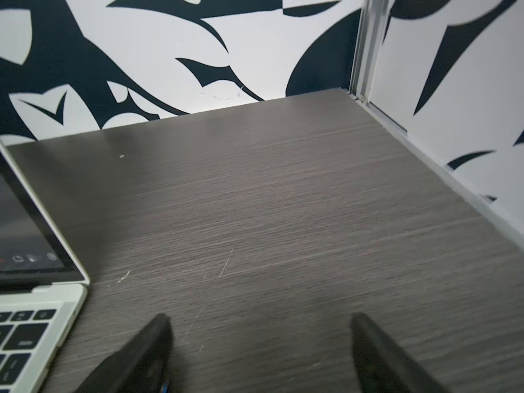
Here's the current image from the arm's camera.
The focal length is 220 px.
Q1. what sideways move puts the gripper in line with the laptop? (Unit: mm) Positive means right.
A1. -198

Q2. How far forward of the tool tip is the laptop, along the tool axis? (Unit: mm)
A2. 71

